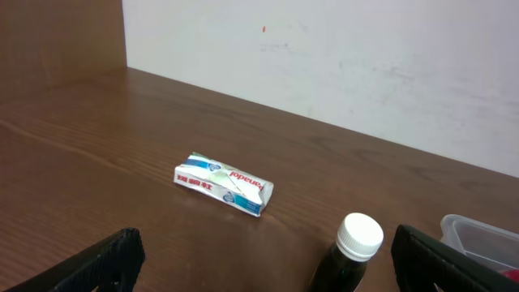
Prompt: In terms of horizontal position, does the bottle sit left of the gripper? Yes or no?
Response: No.

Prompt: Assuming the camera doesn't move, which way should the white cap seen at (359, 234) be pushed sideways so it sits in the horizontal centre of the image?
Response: left

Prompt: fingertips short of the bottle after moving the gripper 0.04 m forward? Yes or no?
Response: Yes.

